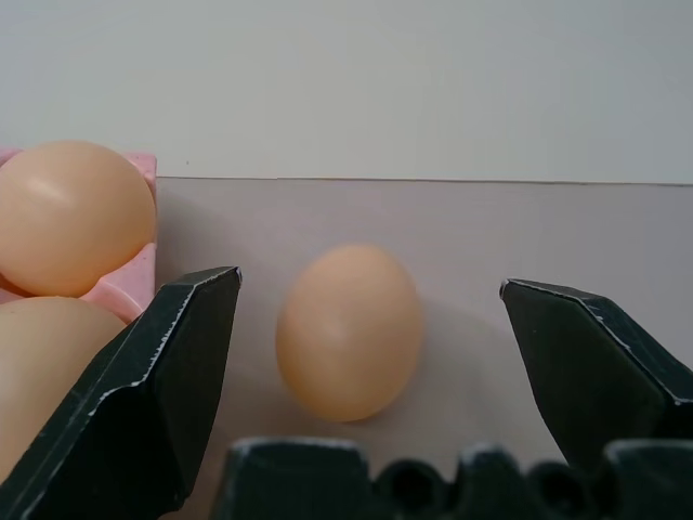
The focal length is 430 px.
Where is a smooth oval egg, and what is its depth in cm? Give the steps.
Location: (349, 329)
Endpoints: (305, 268), (395, 399)
Size in pixels = √((395 − 305)² + (399 − 268)²) = 159 px
Actual size ≈ 3.9 cm
Distance from the camera = focal length × actual size / size in pixels = 430 × 3.9 / 159 = 10.5 cm
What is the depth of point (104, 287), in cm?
10.6
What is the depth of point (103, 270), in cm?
10.8
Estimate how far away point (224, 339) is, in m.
0.088
